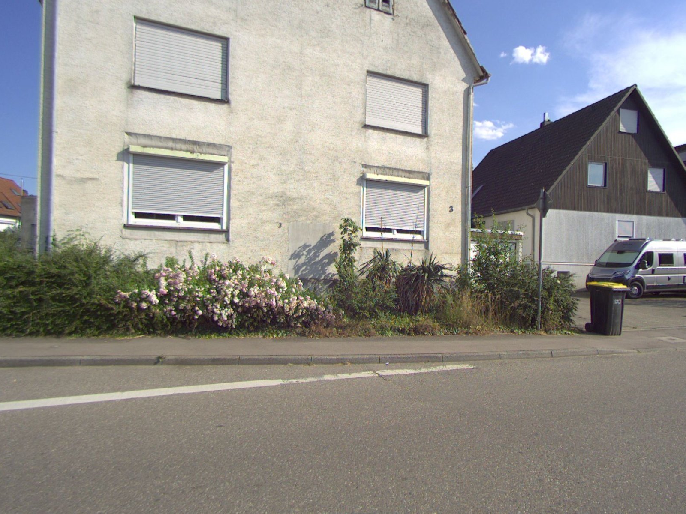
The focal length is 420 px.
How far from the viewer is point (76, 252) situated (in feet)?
24.1

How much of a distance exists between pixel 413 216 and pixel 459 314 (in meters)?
3.84

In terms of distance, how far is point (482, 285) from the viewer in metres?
10.0

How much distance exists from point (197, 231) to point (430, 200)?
6.06 meters

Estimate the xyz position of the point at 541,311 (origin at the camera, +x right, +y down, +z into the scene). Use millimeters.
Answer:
(4193, 1105, 8686)

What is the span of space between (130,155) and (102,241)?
69.8 inches

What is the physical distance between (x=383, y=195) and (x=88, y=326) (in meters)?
7.07

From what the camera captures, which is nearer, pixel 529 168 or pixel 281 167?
pixel 281 167

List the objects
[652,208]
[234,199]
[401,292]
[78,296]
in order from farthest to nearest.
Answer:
[652,208]
[234,199]
[401,292]
[78,296]

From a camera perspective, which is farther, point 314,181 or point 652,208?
point 652,208

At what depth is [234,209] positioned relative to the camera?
31.6ft

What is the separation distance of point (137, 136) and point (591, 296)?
33.6 feet

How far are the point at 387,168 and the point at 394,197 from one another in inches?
29.8

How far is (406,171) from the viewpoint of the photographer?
1128 cm

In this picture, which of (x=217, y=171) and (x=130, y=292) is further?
(x=217, y=171)

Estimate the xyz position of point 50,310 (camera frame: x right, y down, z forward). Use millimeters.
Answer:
(-4715, 835, 7074)

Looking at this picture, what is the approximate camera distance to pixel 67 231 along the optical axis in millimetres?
8211

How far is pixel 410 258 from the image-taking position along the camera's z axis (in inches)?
359

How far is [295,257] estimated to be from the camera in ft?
33.2

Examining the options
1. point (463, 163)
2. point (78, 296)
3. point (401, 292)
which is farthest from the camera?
point (463, 163)

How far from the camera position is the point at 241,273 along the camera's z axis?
7.38 metres

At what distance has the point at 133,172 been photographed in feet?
29.3

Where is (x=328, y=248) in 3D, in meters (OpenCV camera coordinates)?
(-0.35, -0.20, 10.44)
